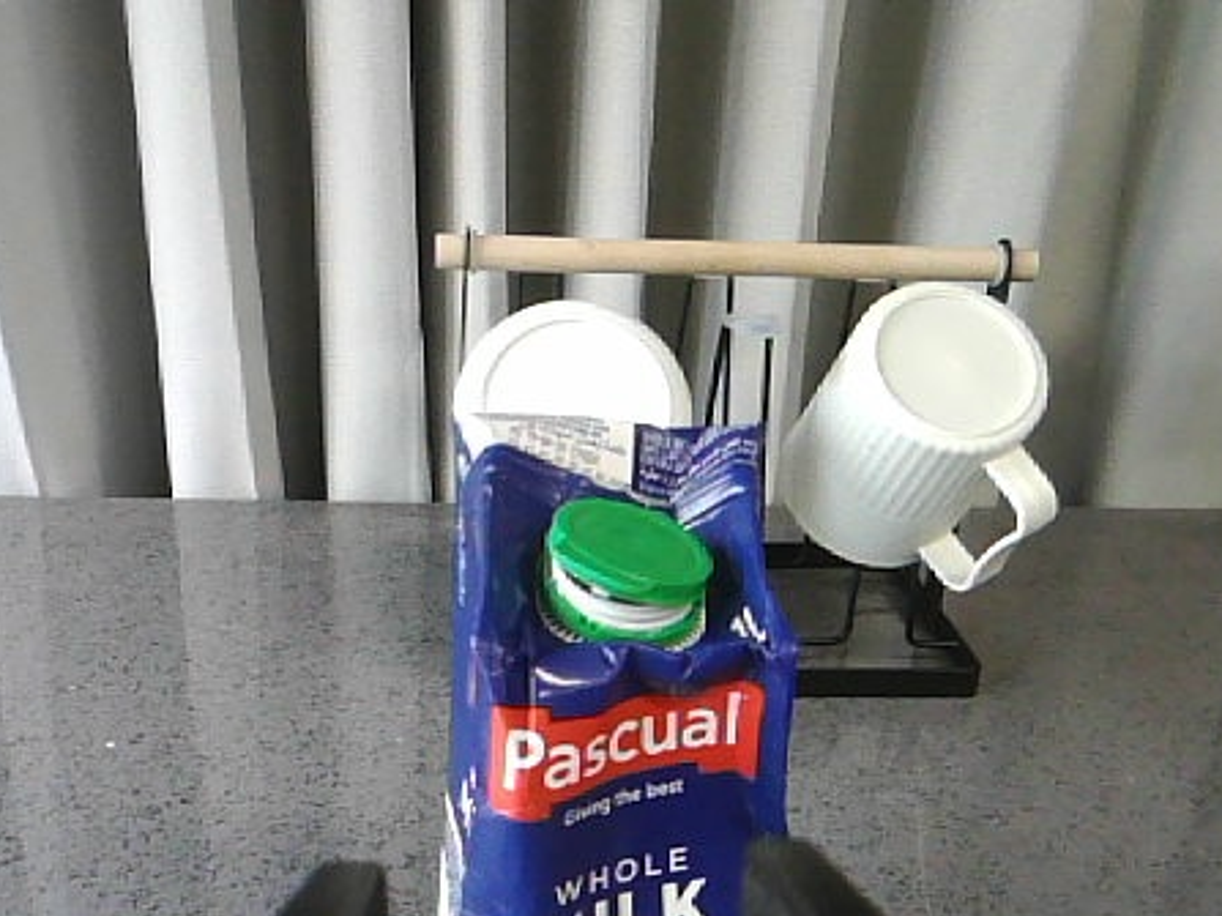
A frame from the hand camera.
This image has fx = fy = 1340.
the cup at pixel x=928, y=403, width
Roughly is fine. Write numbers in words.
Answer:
Four inches.
